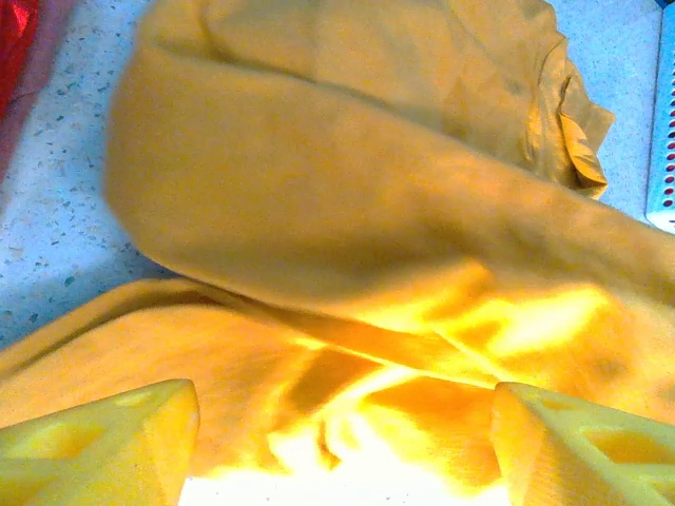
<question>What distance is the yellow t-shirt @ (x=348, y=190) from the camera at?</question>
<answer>16 centimetres.</answer>
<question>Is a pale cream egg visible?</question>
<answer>No.</answer>
